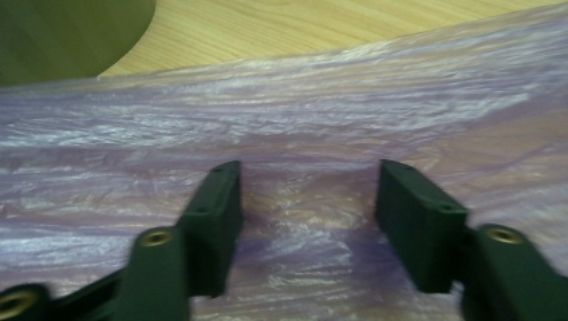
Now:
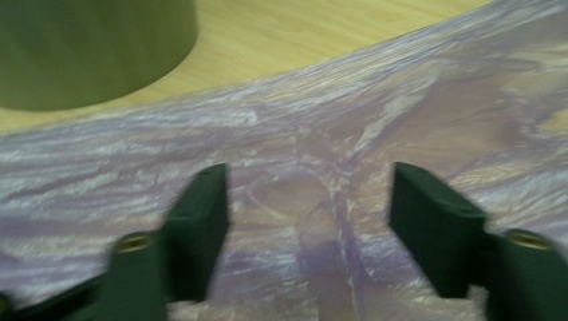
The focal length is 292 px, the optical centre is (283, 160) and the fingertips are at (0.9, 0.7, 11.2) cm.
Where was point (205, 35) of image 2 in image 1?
[164, 9]
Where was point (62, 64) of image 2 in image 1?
out of view
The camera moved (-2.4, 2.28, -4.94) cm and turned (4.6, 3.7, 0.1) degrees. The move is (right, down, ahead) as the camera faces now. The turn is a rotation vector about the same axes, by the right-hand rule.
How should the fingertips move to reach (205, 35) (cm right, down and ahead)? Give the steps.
Same point in image 1: (164, 9)
Lens distortion: small
Without the rotation = (164, 9) rotated by (-4.6, -3.7, -0.1) degrees = (146, 34)
Disparity in x = 146 - 205 = -59 px
Pixels from centre = 146 - 283 = -137 px
Depth = (focal length × move right - pixels from centre × move ahead) / disparity = (292 × (-2.4) - (-137) × (-4.94)) / (-59) = (-700.8 - 676.78) / (-59) = -1377.58 / (-59) = 23.3 cm
Right of the camera = (x - centre x) × depth / focal length = (205 - 283) × 23.3 / 292 = -6.2 cm
Down from the camera = (y - centre y) × depth / focal length = (35 - 160) × 23.3 / 292 = -10.0 cm
Offset = (right, down, depth) - fingertips = (-6.2, -10.0, 23.3) - (0.9, 0.7, 11.2) = (-7.1, -10.7, 12.1) cm
Between the fingers? no
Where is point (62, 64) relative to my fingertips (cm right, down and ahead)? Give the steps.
Same point in image 1: out of view, so can't triangulate
Depth ≈ 14.9 cm
Right of the camera = (x - centre x) × depth / focal length = (62 - 283) × 14.9 / 292 = -11.3 cm
Down from the camera = (y - centre y) × depth / focal length = (64 - 160) × 14.9 / 292 = -4.9 cm
Offset = (right, down, depth) - fingertips = (-11.3, -4.9, 14.9) - (0.9, 0.7, 11.2) = (-12.2, -5.6, 3.7) cm
Between the fingers? no
